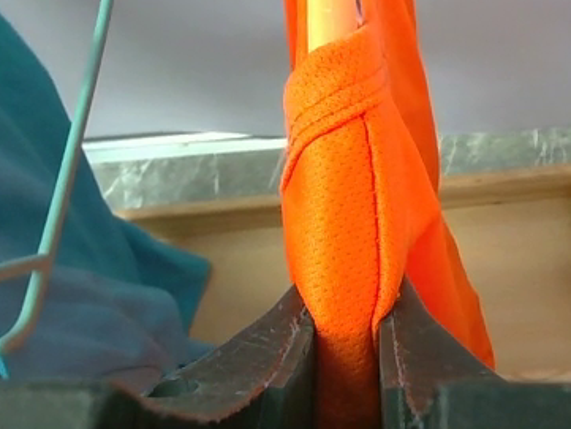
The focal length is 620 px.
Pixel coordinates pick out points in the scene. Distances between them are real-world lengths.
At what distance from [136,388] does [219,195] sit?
452 millimetres

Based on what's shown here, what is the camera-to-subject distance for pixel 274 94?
0.757 metres

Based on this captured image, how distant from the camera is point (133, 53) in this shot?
718 millimetres

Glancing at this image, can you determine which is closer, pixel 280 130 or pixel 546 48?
pixel 546 48

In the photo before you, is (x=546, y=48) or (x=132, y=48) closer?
(x=546, y=48)

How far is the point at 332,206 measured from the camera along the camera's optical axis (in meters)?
0.106

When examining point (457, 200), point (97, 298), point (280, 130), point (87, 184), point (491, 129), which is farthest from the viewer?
point (280, 130)

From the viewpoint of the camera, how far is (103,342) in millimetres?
331

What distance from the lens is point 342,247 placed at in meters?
0.104

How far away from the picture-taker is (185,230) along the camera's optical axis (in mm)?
732

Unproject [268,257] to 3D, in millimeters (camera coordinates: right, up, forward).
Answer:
(-18, -48, 713)

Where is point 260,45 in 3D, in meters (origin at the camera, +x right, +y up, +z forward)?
(-0.027, 0.186, 0.689)

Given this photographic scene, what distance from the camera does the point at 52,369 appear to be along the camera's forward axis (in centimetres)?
29.1

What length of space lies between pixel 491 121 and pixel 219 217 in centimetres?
34.5

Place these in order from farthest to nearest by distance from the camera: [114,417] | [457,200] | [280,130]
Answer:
[280,130] → [457,200] → [114,417]

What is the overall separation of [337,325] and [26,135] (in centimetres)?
44.4

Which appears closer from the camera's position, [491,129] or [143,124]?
[491,129]

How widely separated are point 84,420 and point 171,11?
66.9 cm

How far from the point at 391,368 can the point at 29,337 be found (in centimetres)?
23.8

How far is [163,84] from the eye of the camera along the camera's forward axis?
0.763m

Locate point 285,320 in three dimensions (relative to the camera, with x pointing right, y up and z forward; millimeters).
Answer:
(0, -17, 103)

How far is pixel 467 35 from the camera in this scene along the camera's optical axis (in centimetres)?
62.1

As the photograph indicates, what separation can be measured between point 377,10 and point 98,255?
0.459 m
